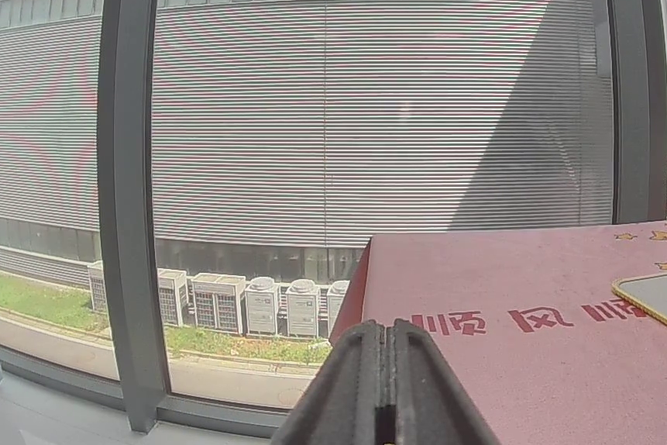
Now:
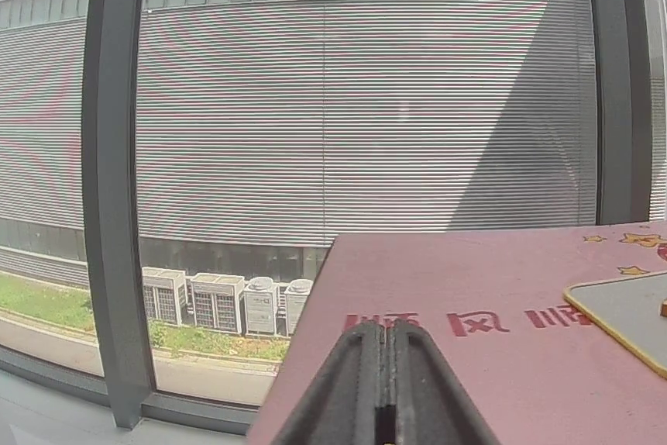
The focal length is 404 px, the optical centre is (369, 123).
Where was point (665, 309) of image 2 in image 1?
out of view
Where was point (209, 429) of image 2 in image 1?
[226, 431]
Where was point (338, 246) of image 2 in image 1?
[377, 246]
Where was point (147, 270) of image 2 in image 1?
[162, 271]
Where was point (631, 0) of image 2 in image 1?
[649, 2]
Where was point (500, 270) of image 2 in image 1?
[544, 268]
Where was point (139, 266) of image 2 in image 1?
[154, 267]
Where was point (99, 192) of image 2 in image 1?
[115, 193]
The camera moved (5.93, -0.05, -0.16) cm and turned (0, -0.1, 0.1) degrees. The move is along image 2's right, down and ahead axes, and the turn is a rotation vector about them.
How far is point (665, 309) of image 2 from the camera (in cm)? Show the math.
Same point in image 1: out of view, so can't triangulate
Depth by eye ≈ 29.0 cm
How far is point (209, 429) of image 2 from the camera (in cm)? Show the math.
Same point in image 1: (226, 431)
Lens distortion: too large to triangulate
Depth by eye ≈ 97.2 cm
